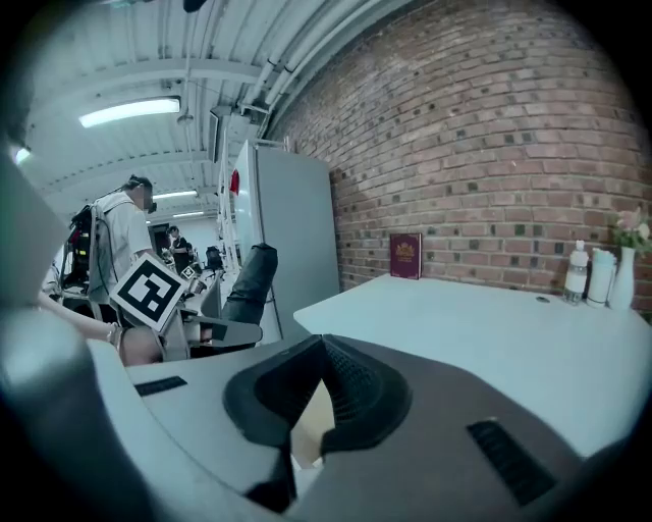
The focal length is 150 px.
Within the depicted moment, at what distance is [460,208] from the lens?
50.1cm

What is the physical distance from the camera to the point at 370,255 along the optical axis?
923 millimetres

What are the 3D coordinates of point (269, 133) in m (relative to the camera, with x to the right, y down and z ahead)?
(-0.789, -1.782, 1.731)

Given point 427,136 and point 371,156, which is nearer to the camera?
point 427,136

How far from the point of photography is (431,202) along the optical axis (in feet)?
1.947

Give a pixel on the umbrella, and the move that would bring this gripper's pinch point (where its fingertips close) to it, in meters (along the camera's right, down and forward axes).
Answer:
[250,284], offset (-0.116, -0.013, 0.129)

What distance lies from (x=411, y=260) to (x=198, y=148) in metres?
3.626

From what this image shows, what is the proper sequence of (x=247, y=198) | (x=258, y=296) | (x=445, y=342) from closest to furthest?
(x=258, y=296), (x=445, y=342), (x=247, y=198)

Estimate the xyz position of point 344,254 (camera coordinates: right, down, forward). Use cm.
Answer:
(13.6, -4.2, 109.2)

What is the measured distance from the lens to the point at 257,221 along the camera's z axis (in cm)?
70.7

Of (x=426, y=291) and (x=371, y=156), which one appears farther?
(x=371, y=156)

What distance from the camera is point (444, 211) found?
21.94 inches

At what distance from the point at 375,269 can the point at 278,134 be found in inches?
76.56

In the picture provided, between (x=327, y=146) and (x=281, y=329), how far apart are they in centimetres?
129.3

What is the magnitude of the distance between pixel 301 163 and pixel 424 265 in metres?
0.880

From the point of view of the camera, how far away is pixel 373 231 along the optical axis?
87.6cm

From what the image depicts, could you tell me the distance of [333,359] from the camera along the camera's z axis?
0.298ft

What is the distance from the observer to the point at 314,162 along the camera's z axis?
0.883 meters
